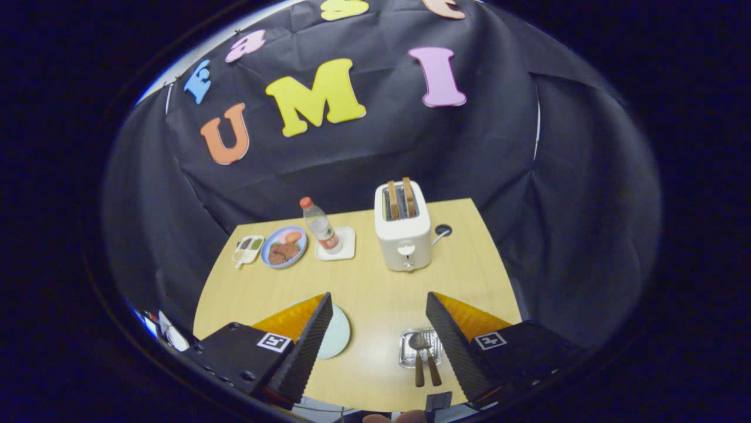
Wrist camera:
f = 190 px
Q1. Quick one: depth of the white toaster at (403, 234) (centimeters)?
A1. Approximately 39.0 cm.

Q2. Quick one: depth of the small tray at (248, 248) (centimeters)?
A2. Approximately 62.7 cm.

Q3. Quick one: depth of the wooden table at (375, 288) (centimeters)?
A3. Approximately 46.6 cm.

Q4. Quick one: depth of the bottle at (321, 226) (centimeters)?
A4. Approximately 49.2 cm.

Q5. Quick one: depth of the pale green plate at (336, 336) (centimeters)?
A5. Approximately 35.3 cm.

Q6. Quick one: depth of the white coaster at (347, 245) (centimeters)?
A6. Approximately 60.0 cm.

